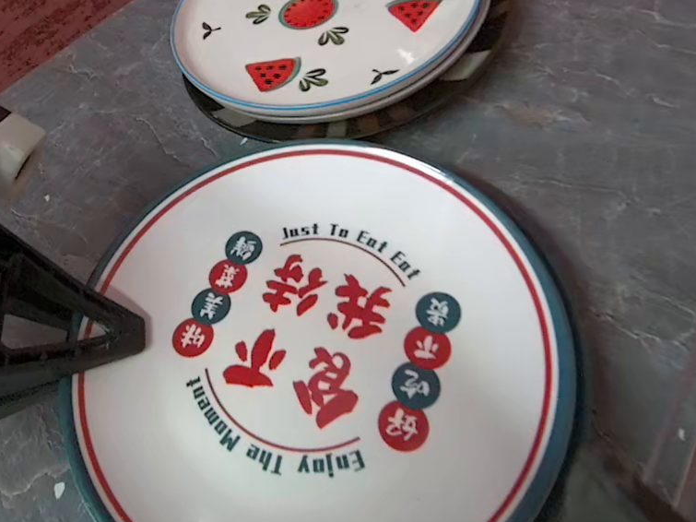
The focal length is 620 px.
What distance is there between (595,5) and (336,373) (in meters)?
0.28

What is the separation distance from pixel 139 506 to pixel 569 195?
0.24 m

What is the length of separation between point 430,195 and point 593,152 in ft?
0.32

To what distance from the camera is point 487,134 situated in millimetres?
362

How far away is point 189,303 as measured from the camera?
0.30 metres

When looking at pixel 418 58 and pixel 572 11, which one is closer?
pixel 418 58

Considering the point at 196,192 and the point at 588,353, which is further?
the point at 196,192

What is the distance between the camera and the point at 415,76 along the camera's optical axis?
0.34 metres

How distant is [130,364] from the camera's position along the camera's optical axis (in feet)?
0.93

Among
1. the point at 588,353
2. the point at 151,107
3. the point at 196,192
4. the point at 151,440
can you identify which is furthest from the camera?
the point at 151,107

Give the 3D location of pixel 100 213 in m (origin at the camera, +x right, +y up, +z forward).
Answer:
(-0.161, 0.028, 0.386)

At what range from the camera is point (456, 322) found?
28.4 cm

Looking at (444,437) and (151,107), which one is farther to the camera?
(151,107)

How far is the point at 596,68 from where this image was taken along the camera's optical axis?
1.229ft

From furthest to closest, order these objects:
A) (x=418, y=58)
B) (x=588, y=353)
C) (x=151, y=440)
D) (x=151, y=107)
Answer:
(x=151, y=107) > (x=418, y=58) > (x=588, y=353) > (x=151, y=440)

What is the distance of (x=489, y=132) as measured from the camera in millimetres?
364

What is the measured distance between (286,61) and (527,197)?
162mm

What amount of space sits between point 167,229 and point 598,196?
21.6cm

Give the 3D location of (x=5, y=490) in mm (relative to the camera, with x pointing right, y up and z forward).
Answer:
(-166, -102, 301)

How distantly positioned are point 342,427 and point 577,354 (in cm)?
9.5

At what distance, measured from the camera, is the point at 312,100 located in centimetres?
35.6

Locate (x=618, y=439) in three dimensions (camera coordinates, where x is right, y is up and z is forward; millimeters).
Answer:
(99, -60, 271)

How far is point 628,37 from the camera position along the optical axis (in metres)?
0.38
